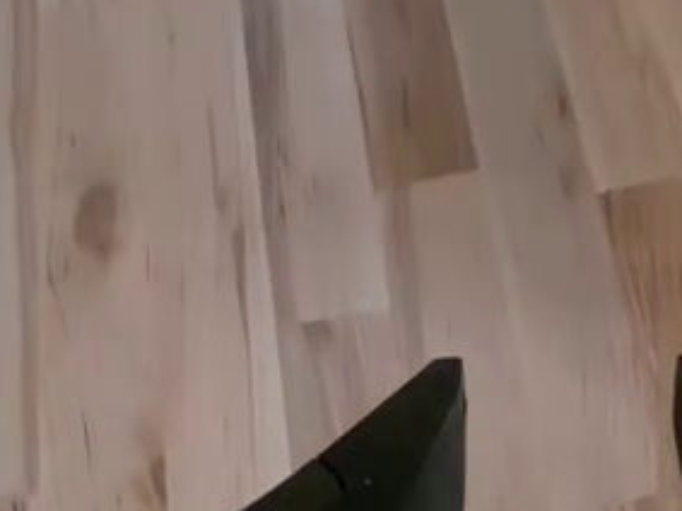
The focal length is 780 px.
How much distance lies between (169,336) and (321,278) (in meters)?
0.060

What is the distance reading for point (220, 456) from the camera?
0.967ft

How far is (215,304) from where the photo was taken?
31.5cm

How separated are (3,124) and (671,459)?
300mm

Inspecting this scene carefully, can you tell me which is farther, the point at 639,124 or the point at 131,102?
the point at 131,102

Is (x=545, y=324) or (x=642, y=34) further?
(x=642, y=34)

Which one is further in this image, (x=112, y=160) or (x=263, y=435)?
(x=112, y=160)

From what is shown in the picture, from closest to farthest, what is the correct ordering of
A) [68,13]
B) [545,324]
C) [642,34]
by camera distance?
[545,324] < [642,34] < [68,13]

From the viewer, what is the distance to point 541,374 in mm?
283

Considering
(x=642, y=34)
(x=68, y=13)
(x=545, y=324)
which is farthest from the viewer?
(x=68, y=13)

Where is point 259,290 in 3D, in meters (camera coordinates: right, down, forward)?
(-0.029, 0.013, 0.314)

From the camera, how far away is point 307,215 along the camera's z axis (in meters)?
0.321

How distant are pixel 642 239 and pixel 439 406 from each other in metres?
0.234

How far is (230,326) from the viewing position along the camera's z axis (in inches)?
12.23

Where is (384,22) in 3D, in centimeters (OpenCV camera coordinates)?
(2.0, -10.2, 34.6)

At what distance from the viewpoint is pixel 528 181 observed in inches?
12.17

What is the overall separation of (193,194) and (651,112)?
7.51 inches

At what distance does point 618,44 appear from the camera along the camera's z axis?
324 millimetres

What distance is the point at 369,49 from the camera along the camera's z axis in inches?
13.48

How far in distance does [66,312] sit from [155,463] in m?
0.070

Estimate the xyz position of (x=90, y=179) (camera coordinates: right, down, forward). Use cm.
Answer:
(-9.8, -3.1, 34.3)

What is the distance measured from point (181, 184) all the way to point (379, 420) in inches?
10.38

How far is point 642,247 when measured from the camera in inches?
11.49
